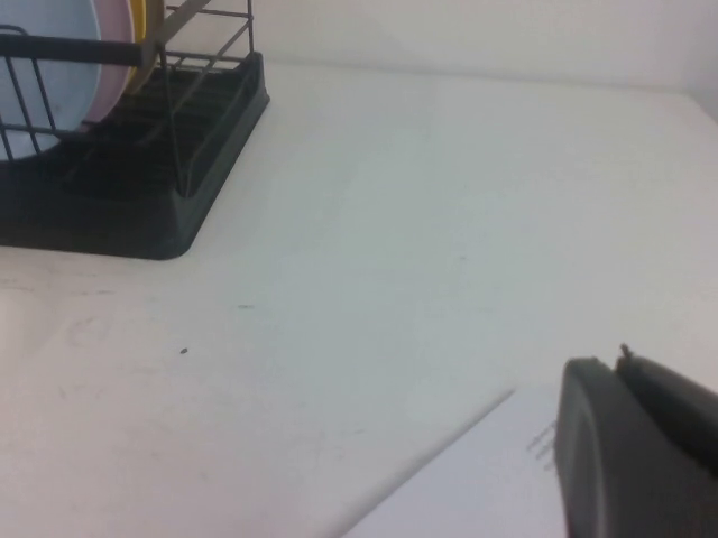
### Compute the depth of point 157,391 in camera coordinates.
It's roughly 0.319 m from the lens.

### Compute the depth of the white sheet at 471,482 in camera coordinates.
It's roughly 0.281 m from the lens.

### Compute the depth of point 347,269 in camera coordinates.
It's roughly 0.410 m from the lens.

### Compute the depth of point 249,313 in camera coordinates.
It's roughly 0.371 m from the lens.

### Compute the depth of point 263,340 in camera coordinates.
It's roughly 0.352 m from the lens.

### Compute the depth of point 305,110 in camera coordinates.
It's roughly 0.624 m from the lens.

